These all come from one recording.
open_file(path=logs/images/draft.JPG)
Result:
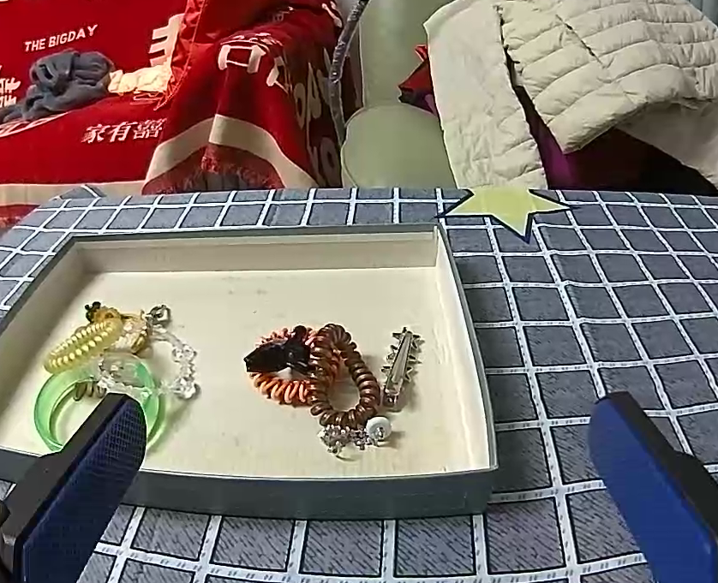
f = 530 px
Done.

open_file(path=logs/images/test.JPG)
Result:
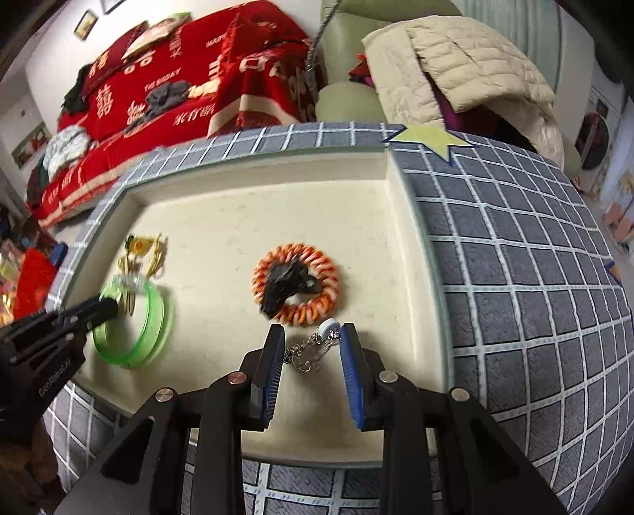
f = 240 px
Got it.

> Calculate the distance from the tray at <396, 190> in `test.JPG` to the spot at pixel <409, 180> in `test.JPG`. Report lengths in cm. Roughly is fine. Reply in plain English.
The distance is about 5 cm.
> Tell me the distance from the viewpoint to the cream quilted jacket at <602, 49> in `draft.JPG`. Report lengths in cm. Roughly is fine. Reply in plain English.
Maybe 58 cm.
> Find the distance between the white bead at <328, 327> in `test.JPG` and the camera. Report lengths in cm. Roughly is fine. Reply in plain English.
The depth is 13 cm.
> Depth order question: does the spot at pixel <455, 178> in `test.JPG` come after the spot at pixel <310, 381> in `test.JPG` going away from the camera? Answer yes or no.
Yes.
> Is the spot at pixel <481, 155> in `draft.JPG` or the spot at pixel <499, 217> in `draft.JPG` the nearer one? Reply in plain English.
The spot at pixel <499, 217> in `draft.JPG` is in front.
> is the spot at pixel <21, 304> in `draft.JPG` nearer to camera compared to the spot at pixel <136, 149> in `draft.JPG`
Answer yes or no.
Yes.
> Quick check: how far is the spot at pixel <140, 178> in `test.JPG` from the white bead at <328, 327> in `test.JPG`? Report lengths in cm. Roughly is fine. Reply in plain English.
Estimated: 36 cm.
